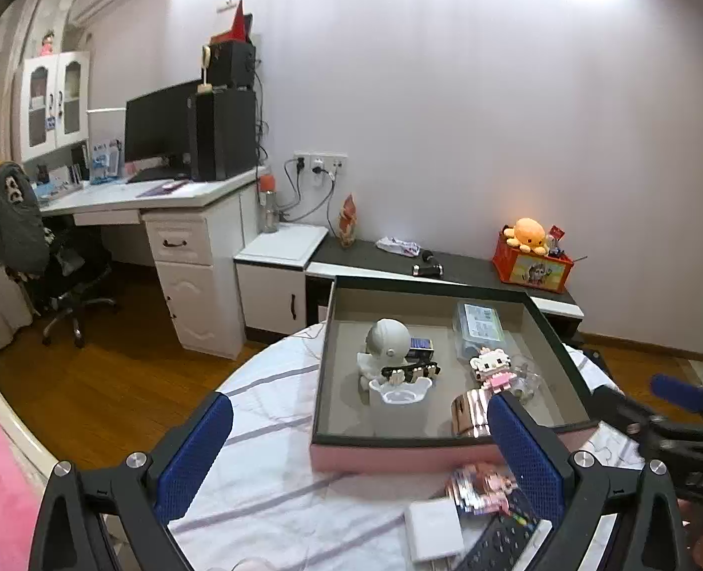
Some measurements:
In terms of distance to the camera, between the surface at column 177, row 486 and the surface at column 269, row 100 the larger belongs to the surface at column 269, row 100.
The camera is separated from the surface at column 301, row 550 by 16.2 centimetres.
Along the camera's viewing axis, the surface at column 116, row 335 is 129.7 centimetres out.
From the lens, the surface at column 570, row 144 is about 103.5 centimetres away.
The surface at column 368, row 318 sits 41.4 centimetres from the camera.
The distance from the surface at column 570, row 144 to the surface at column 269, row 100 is 138.2 centimetres.
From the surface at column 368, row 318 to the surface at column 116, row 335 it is 158.5 centimetres.
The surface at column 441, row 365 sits 34.5 centimetres from the camera.
